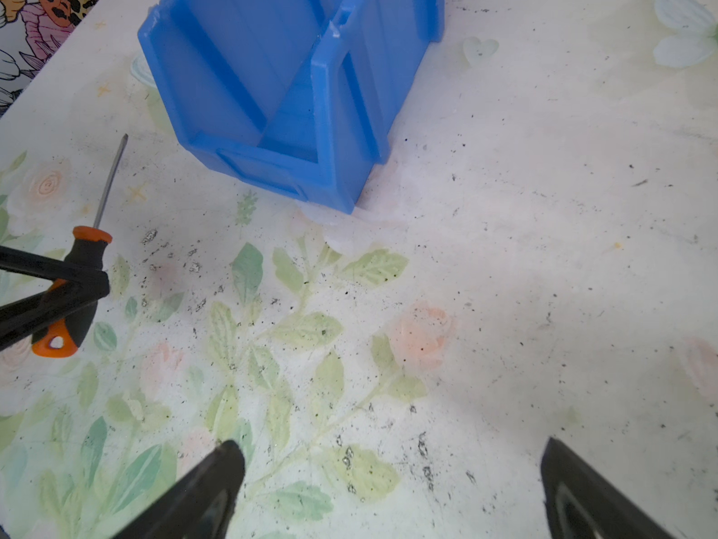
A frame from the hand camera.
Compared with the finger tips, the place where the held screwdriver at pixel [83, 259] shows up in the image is higher.
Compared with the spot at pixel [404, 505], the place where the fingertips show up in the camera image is higher.
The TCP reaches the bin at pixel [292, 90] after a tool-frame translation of 3.8 inches to the left, 4.3 inches up and 11.8 inches forward.
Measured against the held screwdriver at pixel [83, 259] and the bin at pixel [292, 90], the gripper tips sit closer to the held screwdriver.
